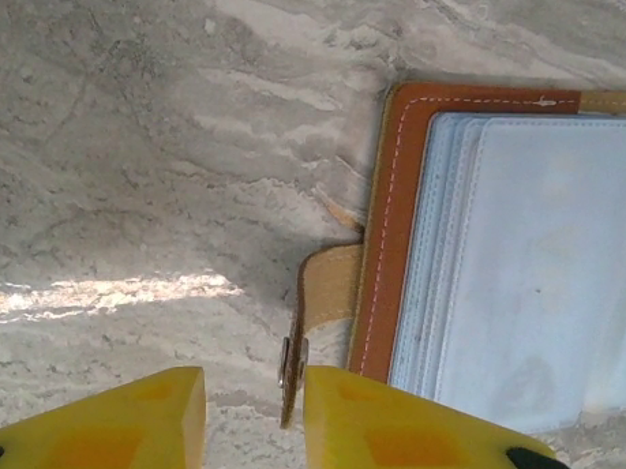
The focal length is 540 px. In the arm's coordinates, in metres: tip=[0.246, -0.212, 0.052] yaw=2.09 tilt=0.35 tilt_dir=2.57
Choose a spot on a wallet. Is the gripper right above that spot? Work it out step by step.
Wallet: pixel (508, 288)
Going straight down, the gripper lands at: (202, 294)
Offset right in the image ≈ 0.082 m
Offset up in the image ≈ -0.006 m
Image right, in the arm's axes = (cos(yaw), sin(yaw)) = (cos(2.09), sin(2.09)) = (-0.496, 0.868)
Image up, in the arm's axes = (-sin(yaw), cos(yaw)) = (-0.868, -0.496)
Move = offset right × image right + offset up × image up = 0.082 × (-0.496, 0.868) + (-0.006) × (-0.868, -0.496) = (-0.035, 0.074) m
New position = tip + move = (0.246, -0.212) + (-0.035, 0.074) = (0.211, -0.138) m
Length of the move = √((-0.035)² + 0.074²) = 0.082 m
Lined up (within 0.02 m)? 0.082 ≥ 0.02, so no
